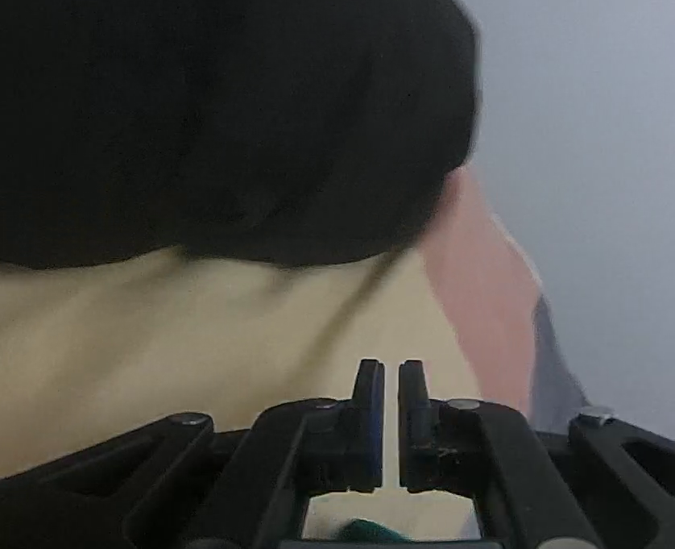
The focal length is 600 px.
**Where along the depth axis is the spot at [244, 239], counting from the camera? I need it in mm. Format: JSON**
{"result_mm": 208}

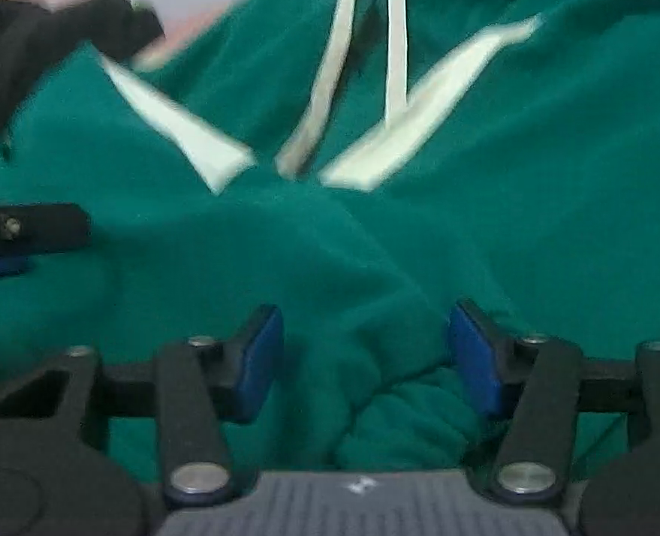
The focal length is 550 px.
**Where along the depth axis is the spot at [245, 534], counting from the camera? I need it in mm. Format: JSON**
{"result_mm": 55}

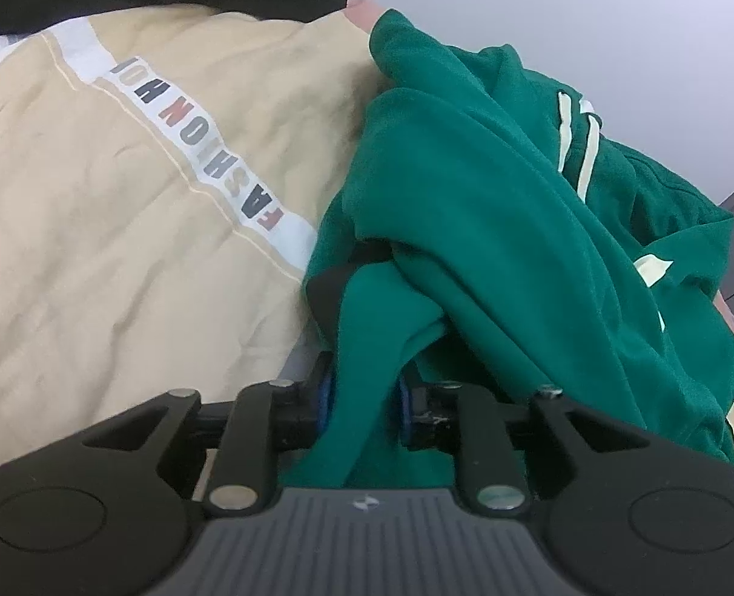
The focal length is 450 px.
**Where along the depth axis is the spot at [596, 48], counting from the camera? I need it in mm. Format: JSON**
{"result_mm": 1156}

